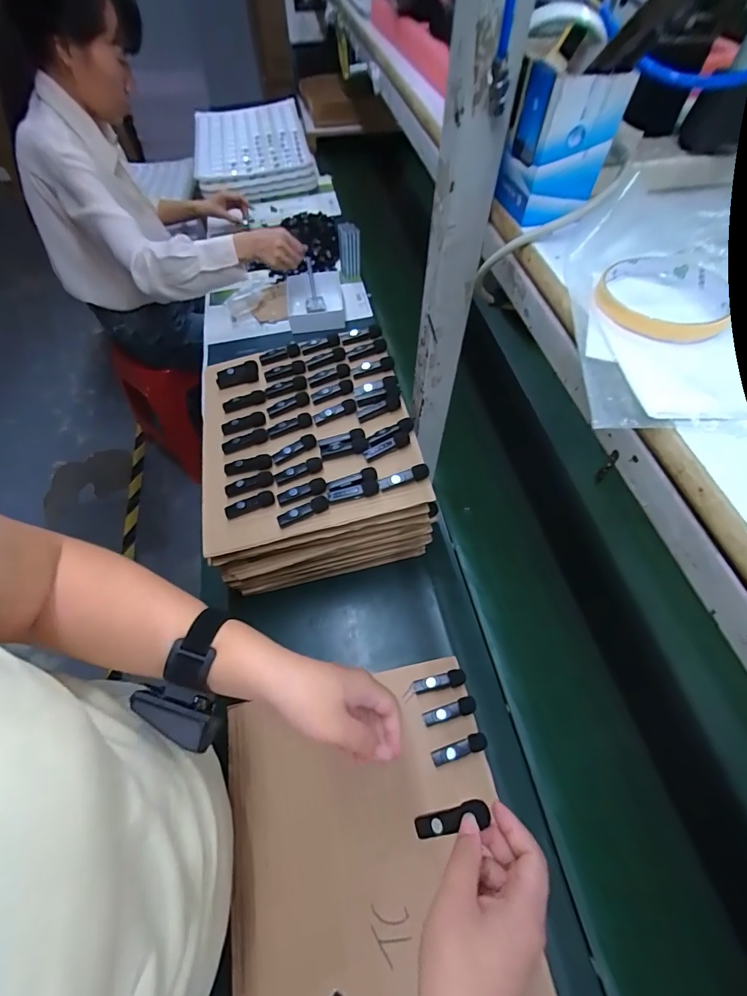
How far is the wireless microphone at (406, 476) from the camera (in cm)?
53.2
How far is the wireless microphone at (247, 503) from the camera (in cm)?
54.1
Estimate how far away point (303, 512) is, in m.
0.519
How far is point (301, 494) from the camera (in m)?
0.532
